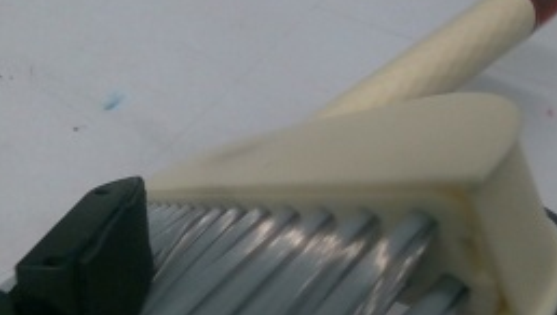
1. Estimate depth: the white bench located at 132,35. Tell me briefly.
Estimated at 275 millimetres.
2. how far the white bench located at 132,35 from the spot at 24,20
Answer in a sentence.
That's roughly 79 millimetres.
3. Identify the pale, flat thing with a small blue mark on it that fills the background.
It looks like a white tabletop or similar work surface.
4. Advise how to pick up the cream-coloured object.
Grip it firmly by its long cream handle and keep clear of the ridged metallic part.
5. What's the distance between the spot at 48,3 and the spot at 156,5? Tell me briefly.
Estimated: 75 millimetres.
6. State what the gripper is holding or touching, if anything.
The black finger is right up against a cream object with shiny metallic ridges, but it isn't clear whether it is gripping it.
